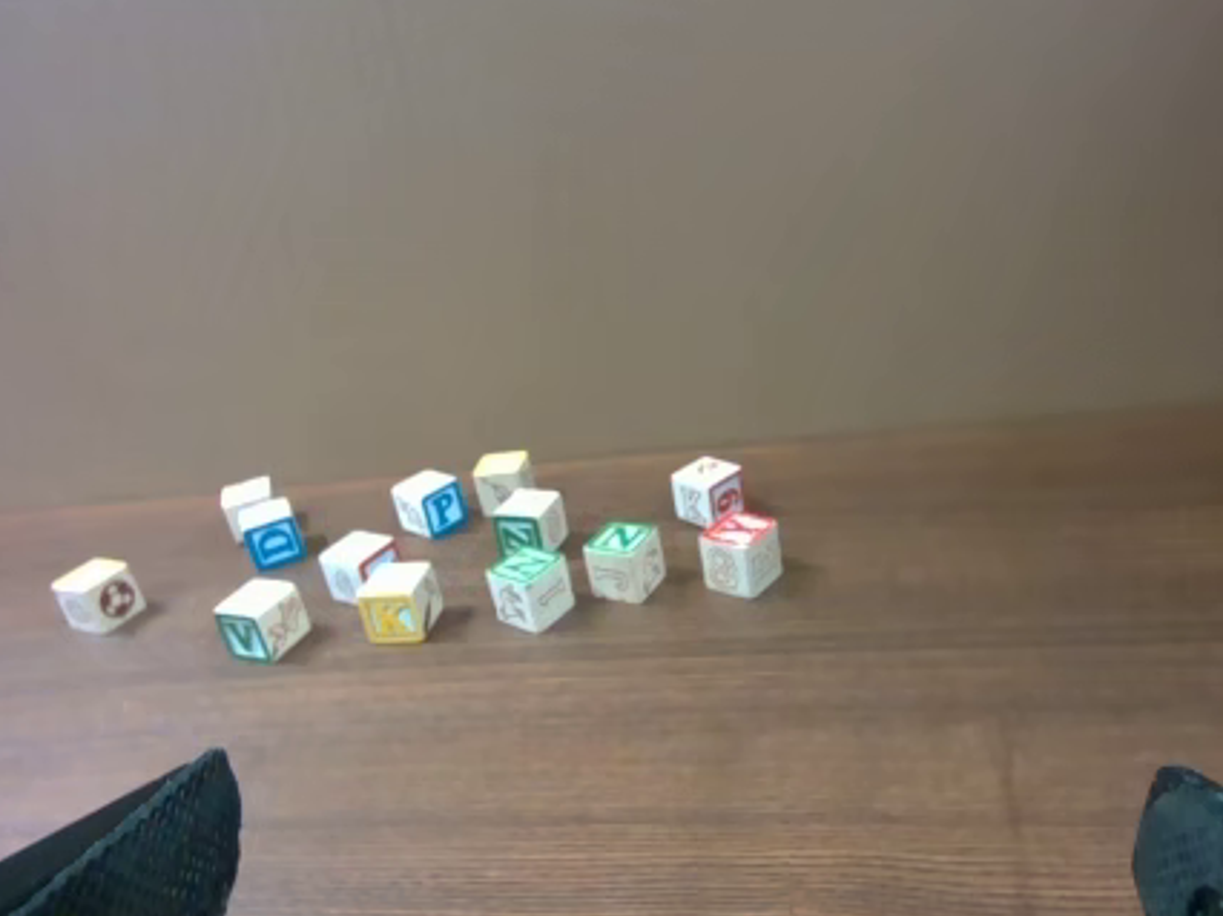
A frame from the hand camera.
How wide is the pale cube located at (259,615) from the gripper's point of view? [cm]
It measures about 4.4 cm.

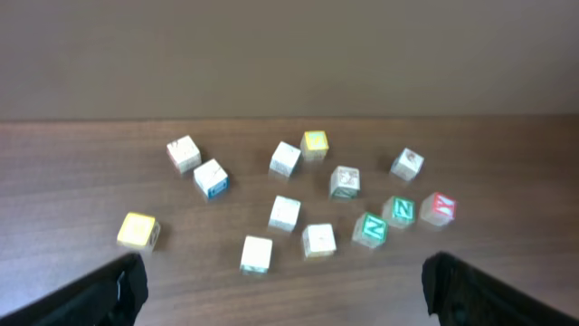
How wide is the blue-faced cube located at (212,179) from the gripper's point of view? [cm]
It measures about 3.5 cm.

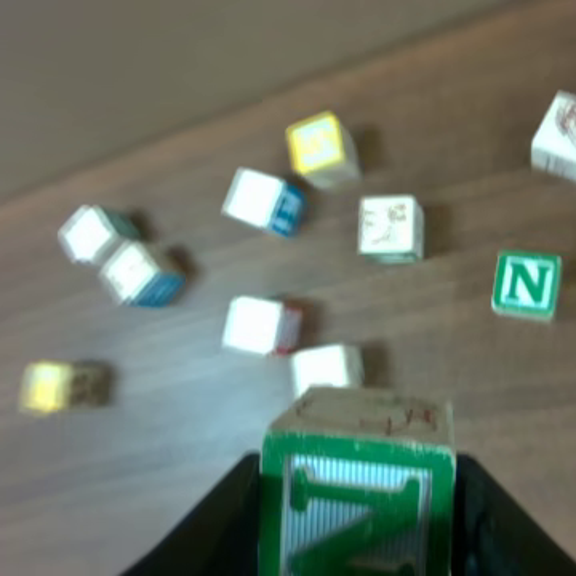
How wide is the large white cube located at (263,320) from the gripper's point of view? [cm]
It measures about 4.3 cm.

